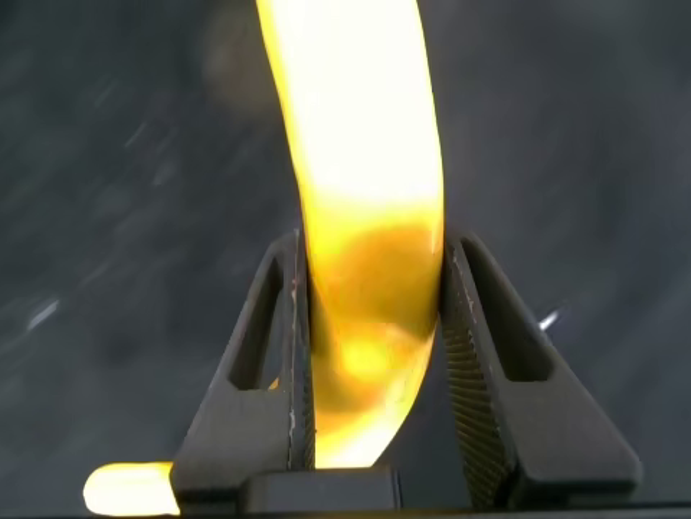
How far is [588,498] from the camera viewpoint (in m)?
0.063

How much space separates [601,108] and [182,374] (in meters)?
0.272

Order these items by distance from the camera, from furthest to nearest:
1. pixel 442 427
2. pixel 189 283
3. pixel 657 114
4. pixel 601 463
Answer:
pixel 657 114 → pixel 442 427 → pixel 189 283 → pixel 601 463

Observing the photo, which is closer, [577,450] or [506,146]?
[577,450]

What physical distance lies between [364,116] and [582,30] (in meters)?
0.251

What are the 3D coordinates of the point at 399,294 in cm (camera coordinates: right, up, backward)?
(1.2, -0.8, -10.1)

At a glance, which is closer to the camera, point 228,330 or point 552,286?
point 228,330

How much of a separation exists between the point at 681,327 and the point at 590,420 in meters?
0.299

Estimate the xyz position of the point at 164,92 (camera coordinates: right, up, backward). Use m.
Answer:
(-0.071, 0.065, -0.180)

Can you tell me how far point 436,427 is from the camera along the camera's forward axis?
0.231 meters

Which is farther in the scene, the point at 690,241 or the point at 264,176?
the point at 690,241

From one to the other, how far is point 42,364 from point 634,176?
32.7 centimetres

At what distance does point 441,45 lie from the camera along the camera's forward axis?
227 millimetres

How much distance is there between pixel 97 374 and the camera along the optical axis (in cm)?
17.2

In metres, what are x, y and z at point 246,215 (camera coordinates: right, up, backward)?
(-0.041, 0.018, -0.193)

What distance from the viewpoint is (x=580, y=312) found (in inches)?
10.74

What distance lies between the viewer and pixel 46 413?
6.50 inches

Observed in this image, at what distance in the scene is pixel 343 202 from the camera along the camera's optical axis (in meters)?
0.088

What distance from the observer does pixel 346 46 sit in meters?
0.082

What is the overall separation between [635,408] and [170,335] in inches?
11.02

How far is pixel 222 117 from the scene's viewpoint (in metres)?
0.189

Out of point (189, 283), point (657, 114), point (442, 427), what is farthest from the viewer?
point (657, 114)
